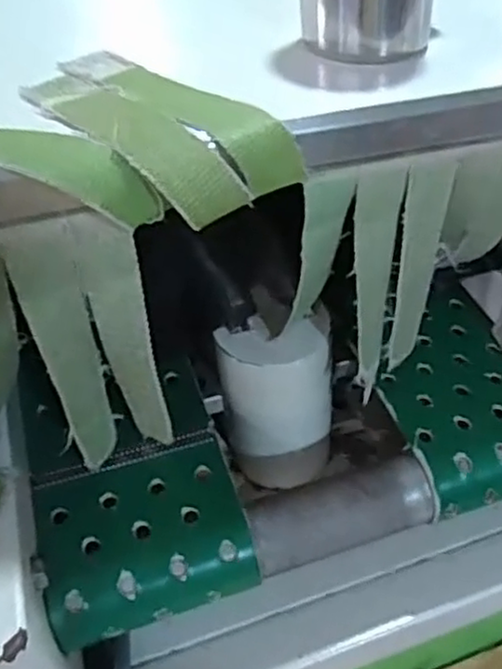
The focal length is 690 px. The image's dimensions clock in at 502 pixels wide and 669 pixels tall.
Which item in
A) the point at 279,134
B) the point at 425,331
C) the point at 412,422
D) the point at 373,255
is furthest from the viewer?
the point at 425,331

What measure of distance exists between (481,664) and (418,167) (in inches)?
18.83

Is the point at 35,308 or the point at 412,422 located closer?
the point at 35,308

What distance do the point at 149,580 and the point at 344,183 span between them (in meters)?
0.30

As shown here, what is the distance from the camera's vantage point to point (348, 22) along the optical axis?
1.487 feet

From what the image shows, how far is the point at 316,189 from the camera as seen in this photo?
427 millimetres

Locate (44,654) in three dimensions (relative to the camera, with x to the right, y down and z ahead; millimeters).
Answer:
(-134, 210, 456)

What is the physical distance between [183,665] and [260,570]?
0.415 ft

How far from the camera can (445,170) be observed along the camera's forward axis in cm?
44.9

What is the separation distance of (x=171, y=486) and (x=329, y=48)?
0.33 m

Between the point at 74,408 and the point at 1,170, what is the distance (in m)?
0.18

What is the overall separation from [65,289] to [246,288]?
0.21 m

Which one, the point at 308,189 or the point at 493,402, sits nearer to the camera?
the point at 308,189

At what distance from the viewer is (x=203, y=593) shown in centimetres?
48.3

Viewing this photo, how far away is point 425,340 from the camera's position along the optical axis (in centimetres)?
62.2

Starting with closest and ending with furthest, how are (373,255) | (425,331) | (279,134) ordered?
(279,134)
(373,255)
(425,331)

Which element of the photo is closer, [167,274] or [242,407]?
[242,407]

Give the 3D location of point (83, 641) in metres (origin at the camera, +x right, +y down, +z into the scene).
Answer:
(-0.113, 0.209, 0.470)

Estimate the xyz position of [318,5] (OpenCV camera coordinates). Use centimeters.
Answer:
(4.4, -21.0, 45.3)

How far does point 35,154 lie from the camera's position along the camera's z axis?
0.38m

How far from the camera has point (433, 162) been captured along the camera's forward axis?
43.9cm

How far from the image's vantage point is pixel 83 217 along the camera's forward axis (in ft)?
1.31

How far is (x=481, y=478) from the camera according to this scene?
0.52 metres
